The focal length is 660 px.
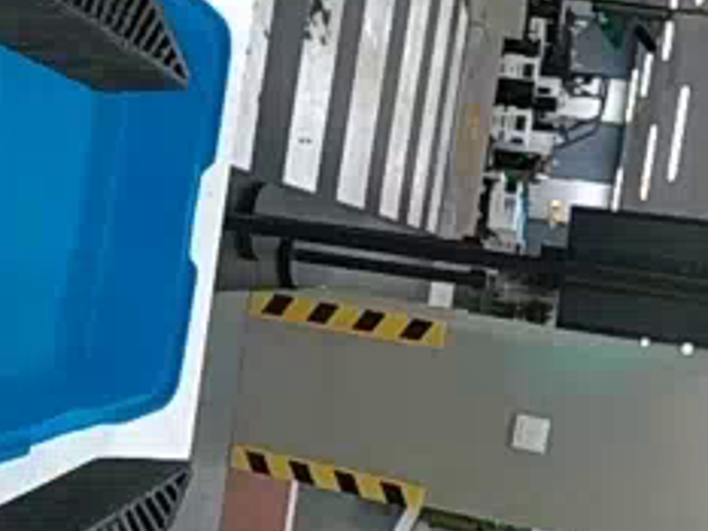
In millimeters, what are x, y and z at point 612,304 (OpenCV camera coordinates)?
(687, 105, 1687)

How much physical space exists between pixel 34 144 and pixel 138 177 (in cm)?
9.1

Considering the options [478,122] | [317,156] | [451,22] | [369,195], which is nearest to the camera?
[317,156]

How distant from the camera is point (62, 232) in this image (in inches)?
20.75

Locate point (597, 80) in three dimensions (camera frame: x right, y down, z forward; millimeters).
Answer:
(3658, -2795, 9580)

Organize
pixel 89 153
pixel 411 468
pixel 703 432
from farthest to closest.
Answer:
1. pixel 411 468
2. pixel 703 432
3. pixel 89 153

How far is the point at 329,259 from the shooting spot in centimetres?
305.9

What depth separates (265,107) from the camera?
2576 millimetres

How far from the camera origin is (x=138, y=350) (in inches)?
22.17

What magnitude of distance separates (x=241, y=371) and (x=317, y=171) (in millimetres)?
1039

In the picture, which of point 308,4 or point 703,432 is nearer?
point 703,432

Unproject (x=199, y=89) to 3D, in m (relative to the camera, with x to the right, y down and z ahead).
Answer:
(-0.125, -0.145, 0.560)

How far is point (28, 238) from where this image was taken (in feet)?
1.625

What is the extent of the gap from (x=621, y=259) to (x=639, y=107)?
8759 millimetres

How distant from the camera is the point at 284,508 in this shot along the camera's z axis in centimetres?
287.4

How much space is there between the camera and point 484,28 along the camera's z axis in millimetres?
7062

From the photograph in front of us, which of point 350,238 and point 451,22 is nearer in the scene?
point 350,238

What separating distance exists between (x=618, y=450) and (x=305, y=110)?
6.177 feet

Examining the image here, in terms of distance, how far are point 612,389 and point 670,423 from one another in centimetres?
23.3

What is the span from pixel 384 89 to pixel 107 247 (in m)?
3.631

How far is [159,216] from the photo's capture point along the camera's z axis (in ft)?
1.850

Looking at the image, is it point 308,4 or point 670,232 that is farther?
point 308,4

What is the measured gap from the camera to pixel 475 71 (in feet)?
23.760
